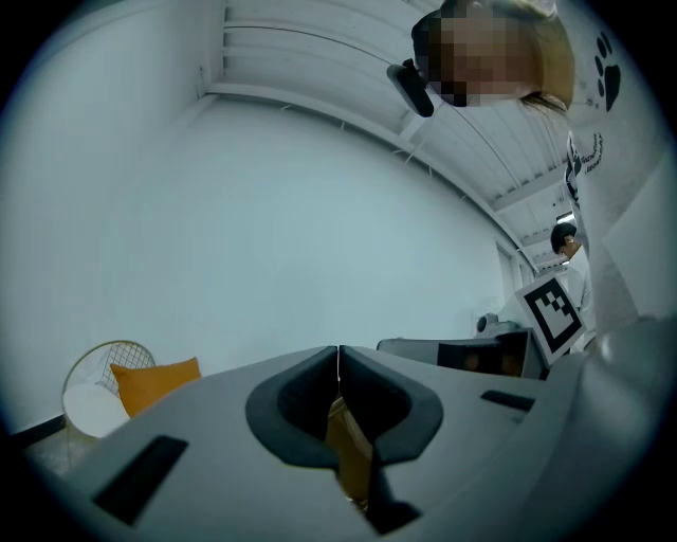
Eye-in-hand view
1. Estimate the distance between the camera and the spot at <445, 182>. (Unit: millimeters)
Roughly 1698 mm.
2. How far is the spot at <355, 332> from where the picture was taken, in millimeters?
877 mm, roughly.
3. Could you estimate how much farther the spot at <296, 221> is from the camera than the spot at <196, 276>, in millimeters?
271 mm, approximately.
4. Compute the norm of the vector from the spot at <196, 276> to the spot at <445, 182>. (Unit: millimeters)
They're about 2623 mm apart.
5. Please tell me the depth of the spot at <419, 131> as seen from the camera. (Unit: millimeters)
About 1269 mm.
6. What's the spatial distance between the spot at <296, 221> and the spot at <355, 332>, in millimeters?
738 mm or so.
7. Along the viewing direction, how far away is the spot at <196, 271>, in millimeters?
I'd say 651 mm.
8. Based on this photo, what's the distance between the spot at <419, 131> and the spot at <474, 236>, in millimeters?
1414 mm
